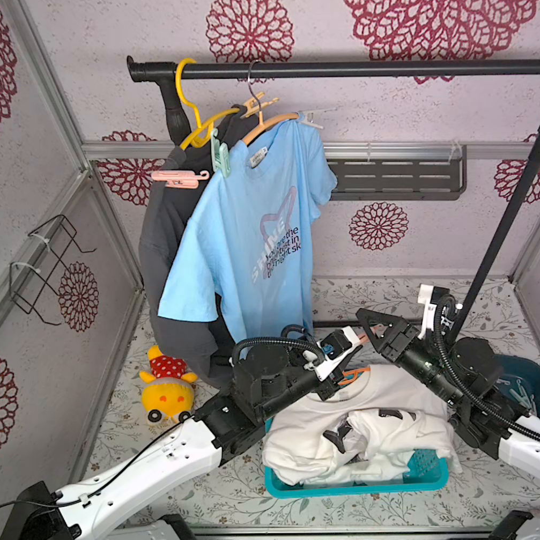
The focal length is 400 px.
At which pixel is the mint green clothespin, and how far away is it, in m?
(220, 150), 0.498 m
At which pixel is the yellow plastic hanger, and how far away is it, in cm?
(204, 133), 62.0 cm
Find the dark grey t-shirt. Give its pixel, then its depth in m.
(165, 213), 0.569 m
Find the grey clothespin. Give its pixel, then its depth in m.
(309, 118), 0.688 m
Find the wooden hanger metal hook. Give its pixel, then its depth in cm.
(263, 125), 58.7 cm
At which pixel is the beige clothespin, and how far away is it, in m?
(251, 106), 0.693 m
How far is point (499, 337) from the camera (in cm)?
109.7
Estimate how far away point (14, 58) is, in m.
0.75
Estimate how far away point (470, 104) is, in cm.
88.2
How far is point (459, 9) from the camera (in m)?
0.75
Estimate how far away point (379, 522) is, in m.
0.81
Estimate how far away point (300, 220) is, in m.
0.83
